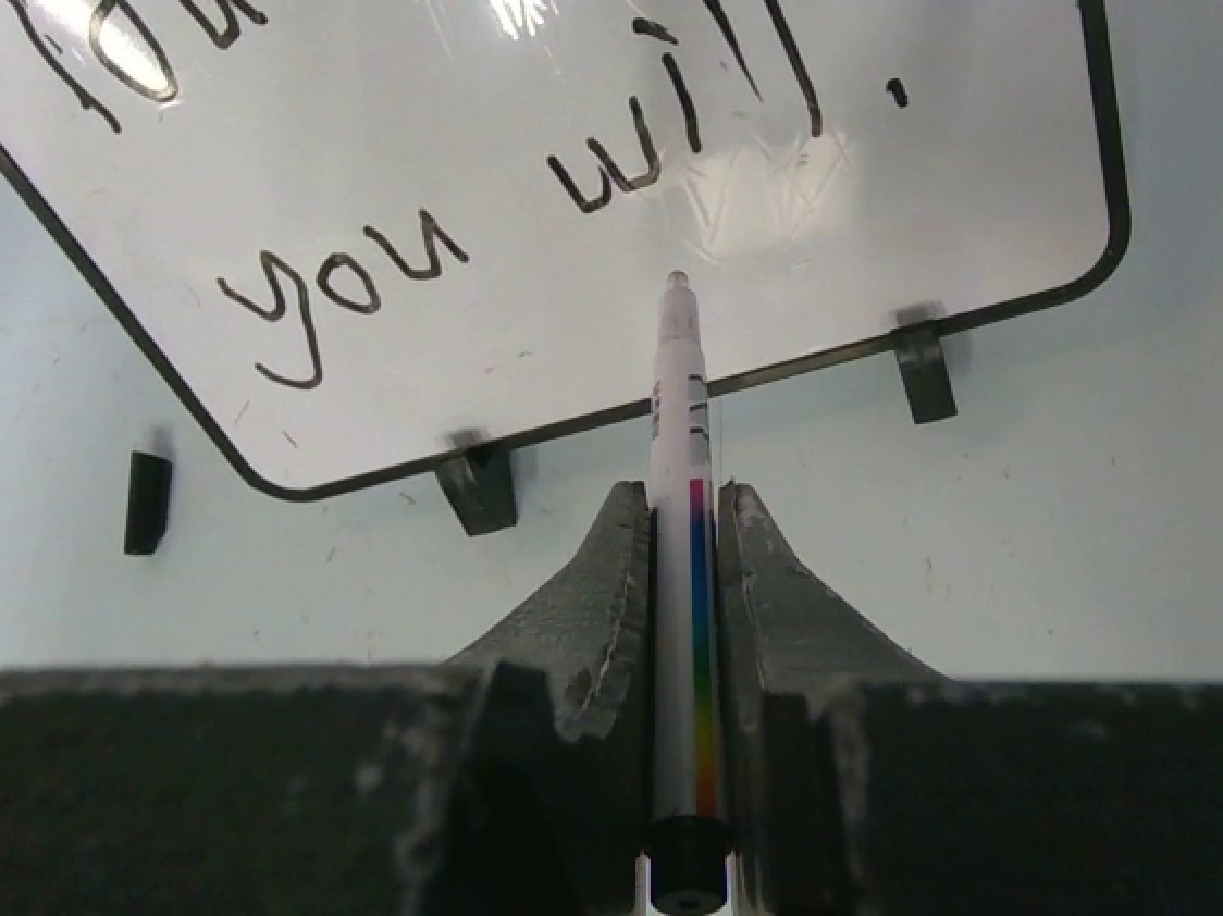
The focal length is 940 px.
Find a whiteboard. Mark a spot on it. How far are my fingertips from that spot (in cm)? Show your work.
Where the fingertips would meet: pixel (691, 505), depth ≈ 14.9 cm
Whiteboard: pixel (377, 109), depth ≈ 25.1 cm
Ahead = object depth − fingertip depth = 25.1 − 14.9 = 10.2 cm
Right of the fingertips ≈ -8.5 cm
Down from the fingertips ≈ -9.5 cm
Straight-line distance = √(ahead² + right² + down²) = √(10.2² + (-8.5)² + (-9.5)²) = 16.3 cm
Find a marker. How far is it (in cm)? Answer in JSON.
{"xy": [690, 838], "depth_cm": 8.7}
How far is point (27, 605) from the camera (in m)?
0.389
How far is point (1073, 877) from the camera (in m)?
0.030
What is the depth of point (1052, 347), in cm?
28.8
